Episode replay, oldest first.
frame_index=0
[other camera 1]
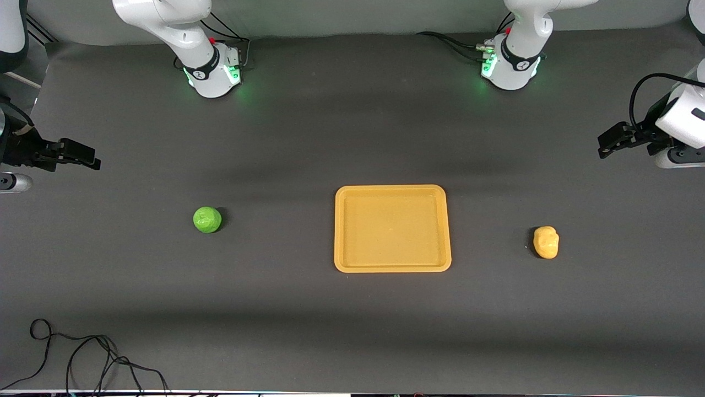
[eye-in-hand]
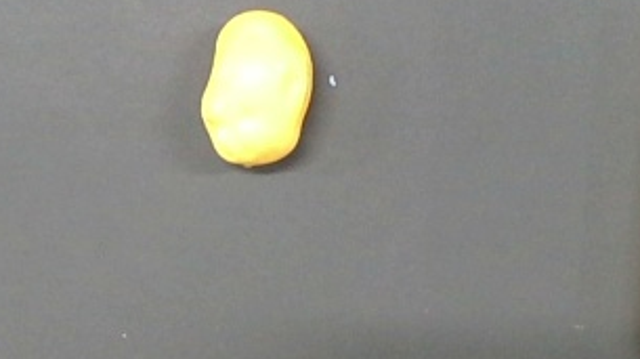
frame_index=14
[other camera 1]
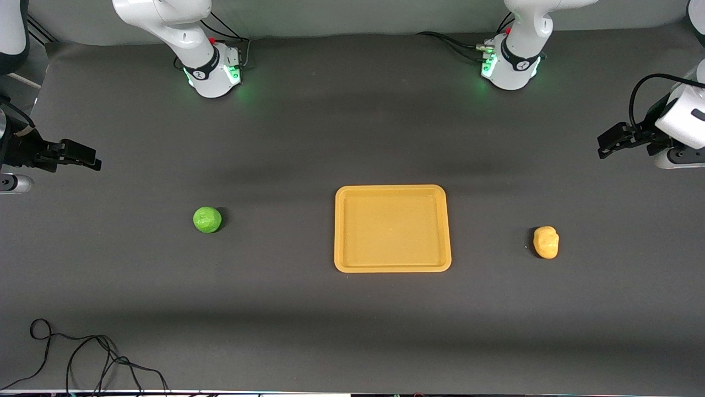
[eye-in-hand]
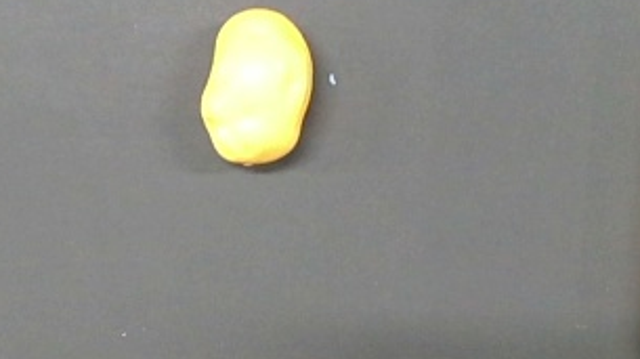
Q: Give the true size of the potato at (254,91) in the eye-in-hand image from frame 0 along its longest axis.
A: 9.5 cm.
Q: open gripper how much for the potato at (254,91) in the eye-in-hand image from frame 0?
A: 6.5 cm.
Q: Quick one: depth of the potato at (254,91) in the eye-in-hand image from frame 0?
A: 48.4 cm.
